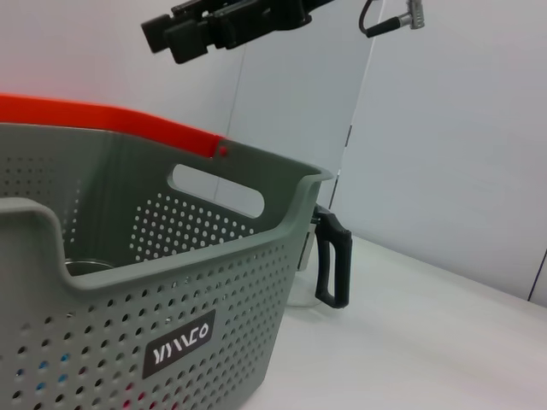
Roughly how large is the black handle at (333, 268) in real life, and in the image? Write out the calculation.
Actual span ≈ 11.0 cm
Opposite edges: (333, 213), (334, 307)
Span in pixels = √((334 − 333)² + (307 − 213)²) = 94 px
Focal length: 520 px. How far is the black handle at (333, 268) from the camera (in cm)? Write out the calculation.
Depth = focal length × actual span ÷ span in pixels = 520 × 11.0 ÷ 94 = 60.9 cm
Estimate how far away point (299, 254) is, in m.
0.412
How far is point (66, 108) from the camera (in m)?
0.474
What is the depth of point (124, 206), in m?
0.530
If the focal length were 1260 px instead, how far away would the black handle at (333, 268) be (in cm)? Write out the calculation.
Depth = focal length × actual span ÷ span in pixels = 1260 × 11.0 ÷ 94 = 147.4 cm
